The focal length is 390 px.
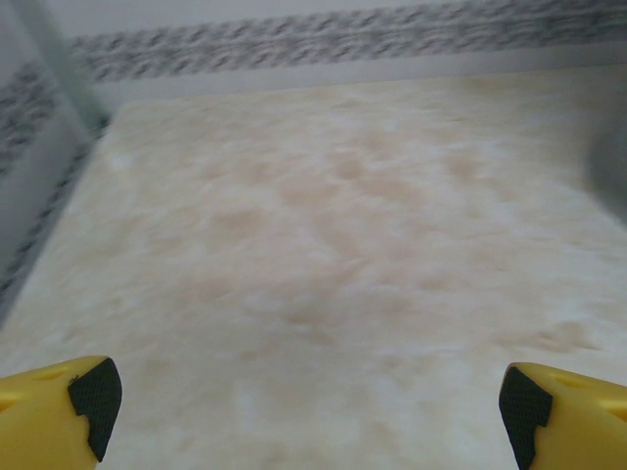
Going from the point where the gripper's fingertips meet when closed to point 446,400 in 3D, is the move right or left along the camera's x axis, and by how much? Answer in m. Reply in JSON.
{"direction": "right", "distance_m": 0.106}

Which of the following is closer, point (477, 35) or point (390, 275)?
point (390, 275)

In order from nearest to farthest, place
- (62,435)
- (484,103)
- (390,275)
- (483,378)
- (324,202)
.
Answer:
(62,435), (483,378), (390,275), (324,202), (484,103)

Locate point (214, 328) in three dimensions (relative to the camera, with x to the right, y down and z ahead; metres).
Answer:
(-0.084, 0.082, 0.350)

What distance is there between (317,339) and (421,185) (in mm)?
220

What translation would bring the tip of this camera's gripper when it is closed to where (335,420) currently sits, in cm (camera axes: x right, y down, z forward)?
(2.1, 10.5, 19.8)

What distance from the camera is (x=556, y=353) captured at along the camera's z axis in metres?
0.309

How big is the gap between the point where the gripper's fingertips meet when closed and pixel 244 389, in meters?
0.242

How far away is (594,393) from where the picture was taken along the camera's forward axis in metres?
0.074

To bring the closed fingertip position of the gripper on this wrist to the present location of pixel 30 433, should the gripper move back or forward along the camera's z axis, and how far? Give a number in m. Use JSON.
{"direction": "back", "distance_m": 0.028}

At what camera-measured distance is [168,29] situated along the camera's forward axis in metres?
0.531

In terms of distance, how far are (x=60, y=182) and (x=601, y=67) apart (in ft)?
2.644

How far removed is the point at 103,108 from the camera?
619mm

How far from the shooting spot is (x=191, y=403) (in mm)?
309

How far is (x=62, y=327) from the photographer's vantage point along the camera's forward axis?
364mm

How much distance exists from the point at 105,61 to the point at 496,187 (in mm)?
565

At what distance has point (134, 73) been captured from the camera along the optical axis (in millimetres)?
578

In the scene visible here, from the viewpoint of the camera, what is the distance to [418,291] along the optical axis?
356 mm

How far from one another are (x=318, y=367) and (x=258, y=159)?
0.284 m

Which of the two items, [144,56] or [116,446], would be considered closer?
[116,446]

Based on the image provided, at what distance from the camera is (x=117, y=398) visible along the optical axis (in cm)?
9.4

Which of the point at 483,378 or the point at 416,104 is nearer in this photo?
the point at 483,378

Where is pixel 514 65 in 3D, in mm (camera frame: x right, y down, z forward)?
(311, -259, 571)

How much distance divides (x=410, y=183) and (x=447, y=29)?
0.837ft

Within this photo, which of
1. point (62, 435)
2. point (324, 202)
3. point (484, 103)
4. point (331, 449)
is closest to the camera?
point (62, 435)

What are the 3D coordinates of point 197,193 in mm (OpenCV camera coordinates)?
(-132, -54, 466)

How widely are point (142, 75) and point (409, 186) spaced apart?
43.5 centimetres
